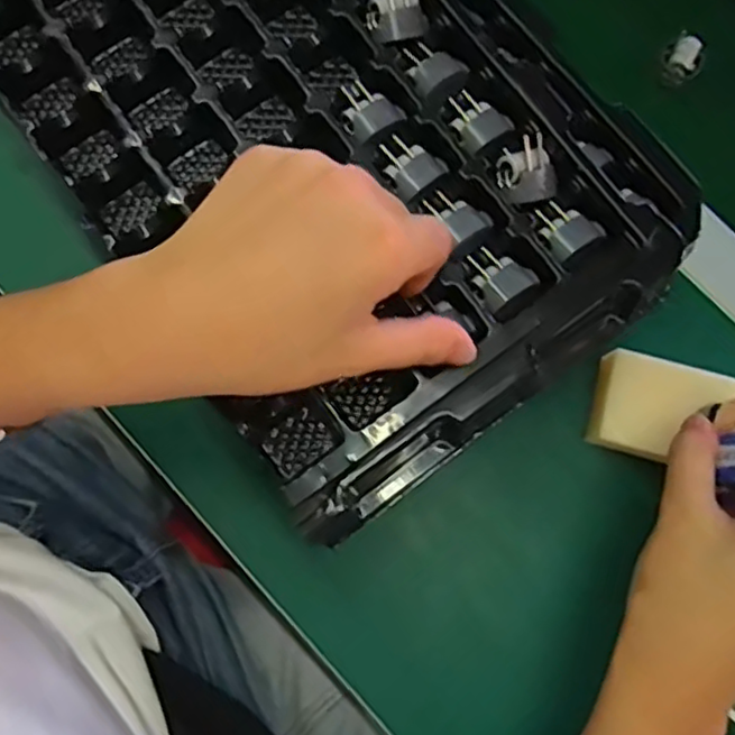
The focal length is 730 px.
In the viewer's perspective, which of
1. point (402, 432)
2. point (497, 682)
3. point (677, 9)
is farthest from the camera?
point (677, 9)

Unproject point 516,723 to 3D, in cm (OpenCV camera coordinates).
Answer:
(7.3, 17.5, 36.3)

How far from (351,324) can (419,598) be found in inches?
7.60

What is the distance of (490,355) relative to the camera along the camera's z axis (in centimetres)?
30.2

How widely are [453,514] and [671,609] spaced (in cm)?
12.6

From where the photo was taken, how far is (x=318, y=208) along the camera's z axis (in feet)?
0.806

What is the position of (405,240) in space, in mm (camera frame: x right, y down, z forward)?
(13, -43, 248)

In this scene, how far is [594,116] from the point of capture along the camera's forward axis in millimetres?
358

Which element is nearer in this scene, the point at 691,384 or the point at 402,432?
the point at 402,432

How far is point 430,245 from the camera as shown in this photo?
0.890 feet

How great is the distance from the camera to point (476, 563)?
1.299 ft

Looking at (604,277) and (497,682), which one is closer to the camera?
(604,277)

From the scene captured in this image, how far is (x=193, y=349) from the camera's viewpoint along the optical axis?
0.250m

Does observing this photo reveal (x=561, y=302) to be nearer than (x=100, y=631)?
Yes

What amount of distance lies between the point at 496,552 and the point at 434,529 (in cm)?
3.5

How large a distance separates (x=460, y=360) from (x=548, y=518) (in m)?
0.151

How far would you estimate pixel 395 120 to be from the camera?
0.329 meters

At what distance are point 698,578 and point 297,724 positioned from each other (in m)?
0.291

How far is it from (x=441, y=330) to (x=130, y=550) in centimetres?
30.4

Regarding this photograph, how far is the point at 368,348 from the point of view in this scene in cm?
26.9

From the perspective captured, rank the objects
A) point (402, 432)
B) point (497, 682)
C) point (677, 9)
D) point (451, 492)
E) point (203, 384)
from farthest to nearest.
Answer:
point (677, 9)
point (451, 492)
point (497, 682)
point (402, 432)
point (203, 384)

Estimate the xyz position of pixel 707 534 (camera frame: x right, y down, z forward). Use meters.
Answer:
(0.146, 0.072, 0.318)

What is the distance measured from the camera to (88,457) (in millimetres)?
534
